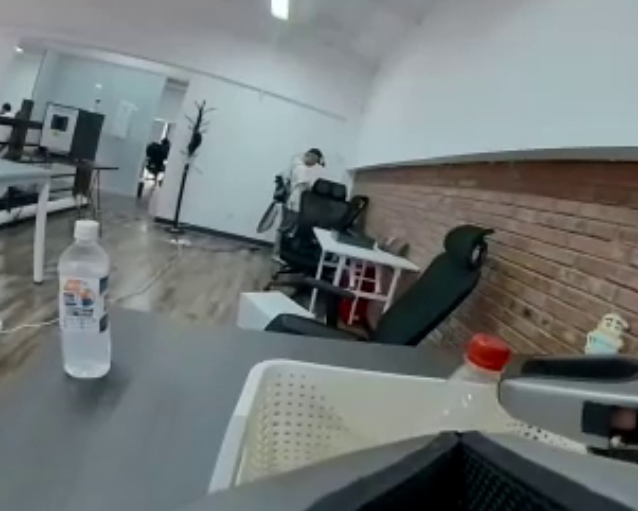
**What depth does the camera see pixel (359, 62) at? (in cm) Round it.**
Pixel (359, 62) sits about 444 cm away.

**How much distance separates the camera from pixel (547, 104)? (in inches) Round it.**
About 35 in from the camera.

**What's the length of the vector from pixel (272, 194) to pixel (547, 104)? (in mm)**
I'd say 4148 mm.

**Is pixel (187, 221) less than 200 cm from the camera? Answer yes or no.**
No.

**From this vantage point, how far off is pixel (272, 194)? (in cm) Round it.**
Close to 478 cm.

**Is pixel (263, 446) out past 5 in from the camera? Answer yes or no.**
Yes.

